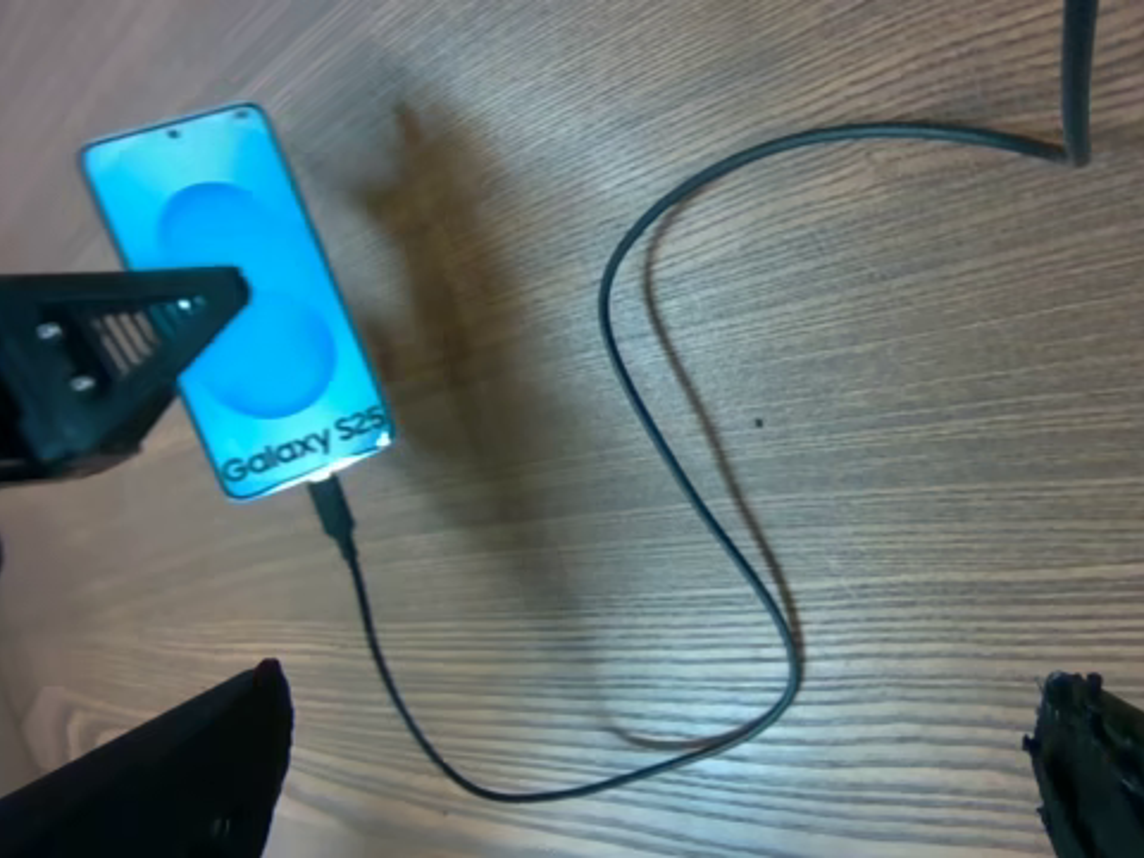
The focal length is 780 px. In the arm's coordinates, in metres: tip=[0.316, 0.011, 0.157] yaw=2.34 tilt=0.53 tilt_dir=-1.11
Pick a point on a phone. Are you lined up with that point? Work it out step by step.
Phone: at (191, 187)
Where the gripper would land: (939, 410)
Error right in the picture ≈ -0.266 m
Error up in the picture ≈ 0.068 m
Picture right, in the arm's axes = (cos(yaw), sin(yaw)) = (cos(2.34), sin(2.34)) = (-0.696, 0.718)
Picture up, in the arm's axes = (-sin(yaw), cos(yaw)) = (-0.718, -0.696)
Move = error right * picture right + error up * picture up = -0.266 * (-0.696, 0.718) + 0.068 * (-0.718, -0.696) = (0.136, -0.238) m
New position = tip + move = (0.316, 0.011) + (0.136, -0.238) = (0.452, -0.227) m
Distance to move = sqrt(0.136^2 + (-0.238)^2) = 0.274 m
Lined up (within 0.02 m)? 0.274 >= 0.02, so no
